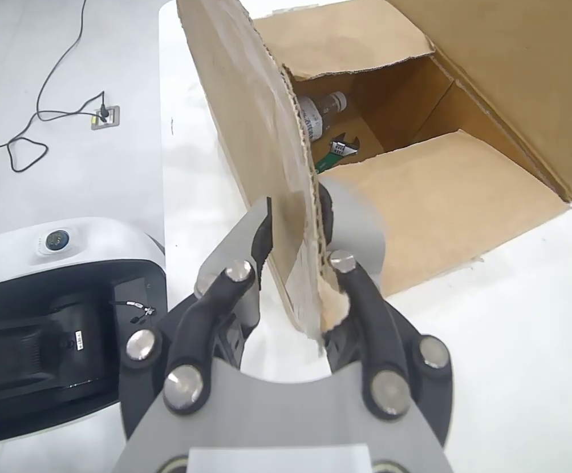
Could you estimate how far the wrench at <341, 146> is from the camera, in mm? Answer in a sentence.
The depth of the wrench at <341, 146> is 399 millimetres.
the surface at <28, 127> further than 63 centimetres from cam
yes
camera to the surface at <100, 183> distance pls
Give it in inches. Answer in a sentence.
Relative to the camera, the surface at <100, 183> sits at a depth of 40.4 inches.
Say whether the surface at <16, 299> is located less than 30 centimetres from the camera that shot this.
no
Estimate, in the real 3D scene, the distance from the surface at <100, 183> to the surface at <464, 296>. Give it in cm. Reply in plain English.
Straight-line distance, the surface at <100, 183> to the surface at <464, 296>: 119.8 centimetres.
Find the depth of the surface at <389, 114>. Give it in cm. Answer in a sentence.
The surface at <389, 114> appears at a camera distance of 36.9 centimetres.
